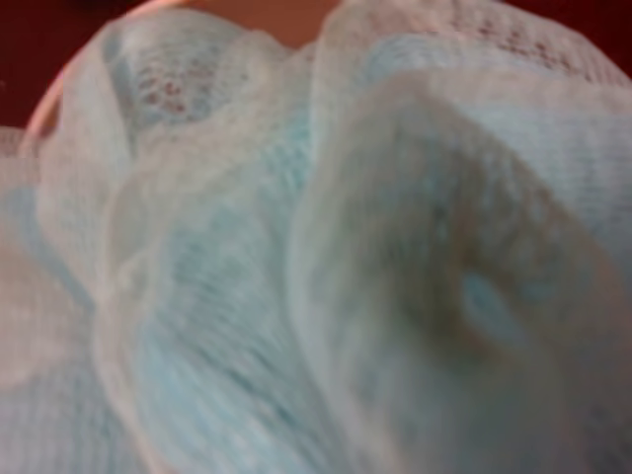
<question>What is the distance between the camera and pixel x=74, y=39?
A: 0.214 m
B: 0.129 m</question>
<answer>A</answer>
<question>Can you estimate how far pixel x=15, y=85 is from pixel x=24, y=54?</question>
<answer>0.012 m</answer>
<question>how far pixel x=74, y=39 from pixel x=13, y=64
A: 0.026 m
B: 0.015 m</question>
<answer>A</answer>
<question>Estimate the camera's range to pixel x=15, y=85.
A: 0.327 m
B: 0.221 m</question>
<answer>B</answer>
